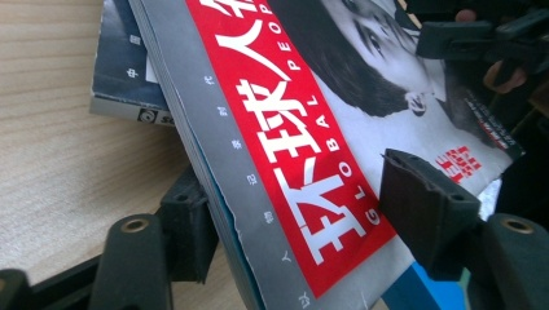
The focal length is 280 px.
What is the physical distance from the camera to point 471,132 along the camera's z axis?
8.04 inches

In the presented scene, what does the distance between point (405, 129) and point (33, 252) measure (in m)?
0.17

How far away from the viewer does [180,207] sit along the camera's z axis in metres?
0.07

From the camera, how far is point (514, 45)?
17.3 centimetres

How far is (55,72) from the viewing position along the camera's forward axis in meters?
0.12

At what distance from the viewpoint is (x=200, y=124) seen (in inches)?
2.83

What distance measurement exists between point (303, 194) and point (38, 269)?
0.09 meters

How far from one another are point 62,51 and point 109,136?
47 mm

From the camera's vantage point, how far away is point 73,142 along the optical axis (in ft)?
0.38

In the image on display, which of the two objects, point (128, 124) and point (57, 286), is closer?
point (57, 286)

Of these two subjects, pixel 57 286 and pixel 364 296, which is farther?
pixel 364 296

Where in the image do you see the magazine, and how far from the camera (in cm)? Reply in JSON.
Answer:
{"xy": [311, 149], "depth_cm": 9.0}

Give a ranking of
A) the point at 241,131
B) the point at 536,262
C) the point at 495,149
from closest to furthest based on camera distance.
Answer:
the point at 536,262 → the point at 241,131 → the point at 495,149

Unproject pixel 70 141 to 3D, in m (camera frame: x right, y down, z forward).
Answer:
(-0.084, -0.006, 0.115)

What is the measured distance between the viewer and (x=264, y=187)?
2.93 inches

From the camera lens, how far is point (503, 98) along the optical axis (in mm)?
251

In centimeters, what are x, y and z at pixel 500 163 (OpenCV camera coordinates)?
(16.6, 0.6, 20.5)

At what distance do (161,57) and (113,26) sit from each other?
0.02 meters
